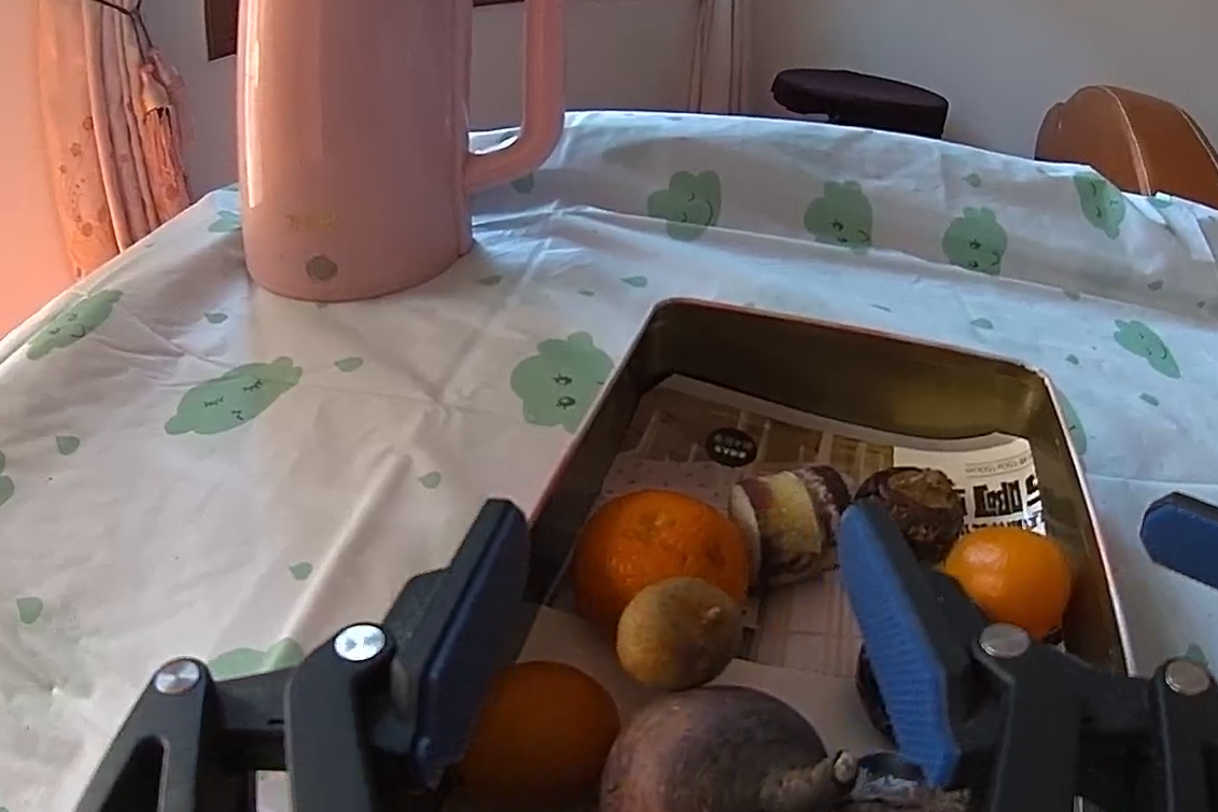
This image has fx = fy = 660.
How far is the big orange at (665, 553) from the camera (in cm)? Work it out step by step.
Physical span ≈ 4.4 cm
Edge pixels: (571, 583), (737, 531)
Span in pixels = √((737 - 571)² + (583 - 531)²) = 174 px
Depth = focal length · physical span / span in pixels = 660 · 4.4 / 174 = 16.7 cm
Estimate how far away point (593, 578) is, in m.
0.153
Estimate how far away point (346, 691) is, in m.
0.063
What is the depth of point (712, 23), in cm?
213.6
